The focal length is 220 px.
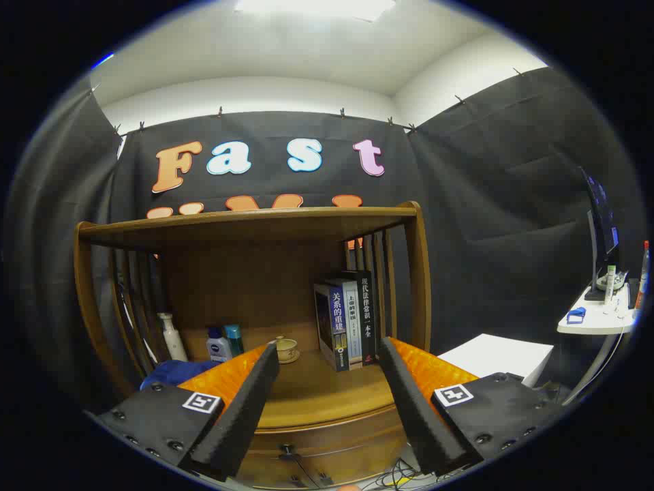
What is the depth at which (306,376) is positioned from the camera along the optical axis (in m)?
0.52

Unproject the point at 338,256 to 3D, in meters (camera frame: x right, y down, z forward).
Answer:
(0.040, 0.043, 0.742)

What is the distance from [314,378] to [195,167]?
1456 millimetres

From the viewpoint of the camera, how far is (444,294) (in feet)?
4.19

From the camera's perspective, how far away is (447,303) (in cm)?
126.4

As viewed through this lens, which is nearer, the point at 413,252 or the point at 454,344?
the point at 413,252

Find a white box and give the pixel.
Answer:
[497, 356]

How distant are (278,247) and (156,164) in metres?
1.26

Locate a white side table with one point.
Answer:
(599, 317)

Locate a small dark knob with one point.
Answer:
(288,450)

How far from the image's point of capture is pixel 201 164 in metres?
1.17

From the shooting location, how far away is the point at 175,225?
0.930 feet

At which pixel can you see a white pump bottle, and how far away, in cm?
(172, 337), 47.4 cm

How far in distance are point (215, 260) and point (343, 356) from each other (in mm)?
508

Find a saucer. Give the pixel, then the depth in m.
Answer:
[291, 360], 0.597 m

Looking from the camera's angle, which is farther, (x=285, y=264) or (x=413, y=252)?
(x=285, y=264)

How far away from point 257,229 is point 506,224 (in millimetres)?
1425

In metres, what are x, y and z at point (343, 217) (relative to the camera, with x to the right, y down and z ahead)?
(0.029, -0.056, 0.377)

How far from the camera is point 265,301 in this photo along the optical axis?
657 mm

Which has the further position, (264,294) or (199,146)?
(199,146)

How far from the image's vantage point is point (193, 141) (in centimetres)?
116.4

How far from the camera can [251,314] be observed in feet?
2.09

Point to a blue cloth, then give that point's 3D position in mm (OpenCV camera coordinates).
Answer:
(176, 372), at (-376, 364, 352)
